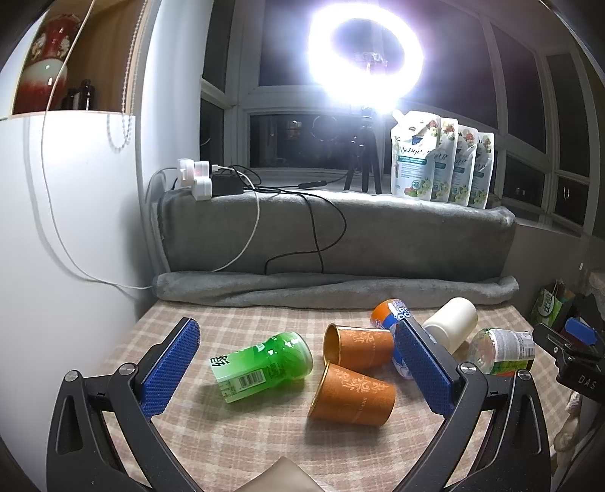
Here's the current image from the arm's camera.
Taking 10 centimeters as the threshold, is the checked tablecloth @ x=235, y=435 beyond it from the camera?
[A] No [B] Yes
B
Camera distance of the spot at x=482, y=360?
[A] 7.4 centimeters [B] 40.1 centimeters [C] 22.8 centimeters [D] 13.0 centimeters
C
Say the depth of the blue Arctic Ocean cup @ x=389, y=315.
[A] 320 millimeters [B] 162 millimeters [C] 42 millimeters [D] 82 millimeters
A
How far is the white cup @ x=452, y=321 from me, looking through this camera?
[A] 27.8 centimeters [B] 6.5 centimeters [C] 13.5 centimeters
A
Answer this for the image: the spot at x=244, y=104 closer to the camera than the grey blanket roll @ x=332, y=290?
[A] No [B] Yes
A
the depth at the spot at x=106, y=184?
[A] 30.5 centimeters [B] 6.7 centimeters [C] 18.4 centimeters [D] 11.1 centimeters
A
